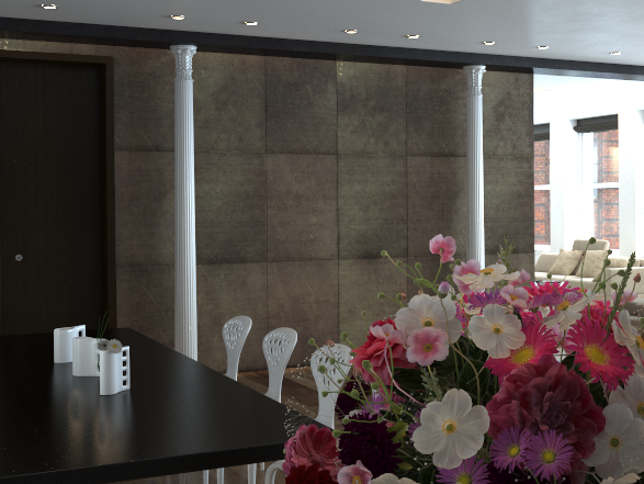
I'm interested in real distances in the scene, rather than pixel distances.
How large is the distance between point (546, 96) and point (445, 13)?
19.9 ft

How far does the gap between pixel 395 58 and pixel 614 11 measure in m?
2.36

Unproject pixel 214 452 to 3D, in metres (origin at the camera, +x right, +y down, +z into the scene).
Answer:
(-0.34, 0.68, 3.18)

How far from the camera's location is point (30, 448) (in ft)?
10.8

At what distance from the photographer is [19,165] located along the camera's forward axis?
8.42m

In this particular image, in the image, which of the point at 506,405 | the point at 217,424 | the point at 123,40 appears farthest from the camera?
the point at 123,40

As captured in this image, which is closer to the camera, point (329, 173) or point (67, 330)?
point (67, 330)

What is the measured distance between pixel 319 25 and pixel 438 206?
8.43 feet

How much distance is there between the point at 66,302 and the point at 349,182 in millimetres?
2798

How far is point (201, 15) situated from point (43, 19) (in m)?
1.26

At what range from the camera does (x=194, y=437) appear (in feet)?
11.1

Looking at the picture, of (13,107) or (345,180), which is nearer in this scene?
(13,107)

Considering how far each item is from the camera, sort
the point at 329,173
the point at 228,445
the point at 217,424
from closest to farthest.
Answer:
1. the point at 228,445
2. the point at 217,424
3. the point at 329,173

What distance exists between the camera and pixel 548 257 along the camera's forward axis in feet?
51.9

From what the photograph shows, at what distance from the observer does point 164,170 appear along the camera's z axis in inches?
341

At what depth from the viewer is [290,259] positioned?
9150mm

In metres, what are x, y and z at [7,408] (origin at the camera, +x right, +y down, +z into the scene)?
(-1.23, 0.65, 3.93)

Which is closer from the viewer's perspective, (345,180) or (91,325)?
(91,325)

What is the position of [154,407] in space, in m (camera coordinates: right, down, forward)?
(-0.65, 0.65, 3.89)

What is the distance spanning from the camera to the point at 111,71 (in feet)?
27.7

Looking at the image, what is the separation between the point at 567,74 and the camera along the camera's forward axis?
33.2ft

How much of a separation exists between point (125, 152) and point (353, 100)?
2241 mm

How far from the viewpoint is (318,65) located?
920 centimetres
